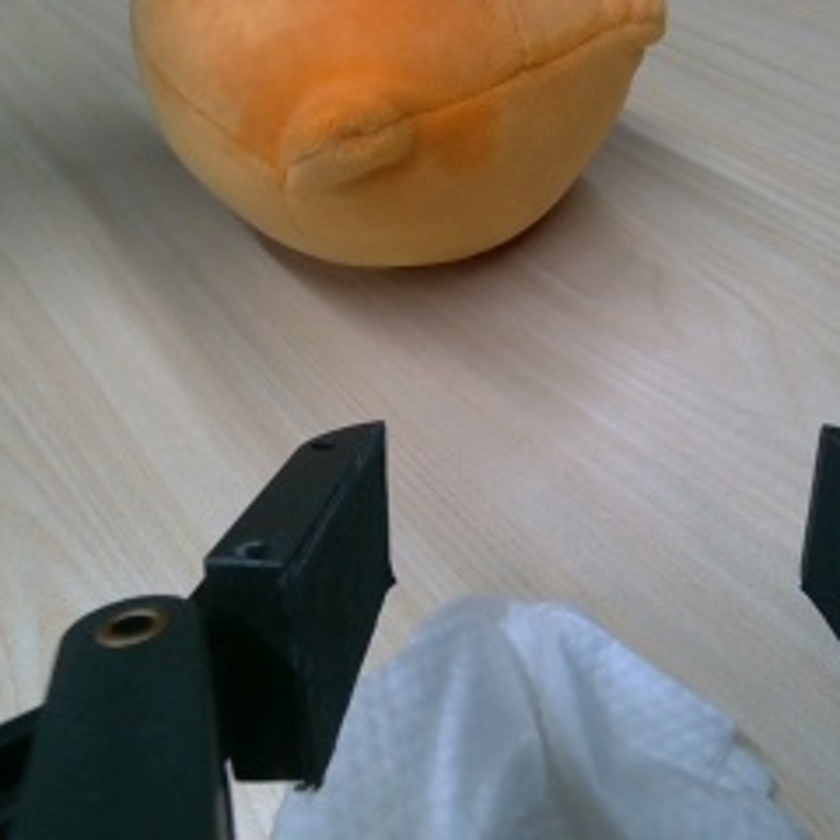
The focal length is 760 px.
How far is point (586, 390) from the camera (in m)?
0.200
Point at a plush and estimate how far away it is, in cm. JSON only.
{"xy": [386, 124], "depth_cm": 16.4}
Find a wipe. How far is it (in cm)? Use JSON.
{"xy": [523, 736], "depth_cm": 13.6}
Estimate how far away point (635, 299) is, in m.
0.220
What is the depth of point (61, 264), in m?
0.256
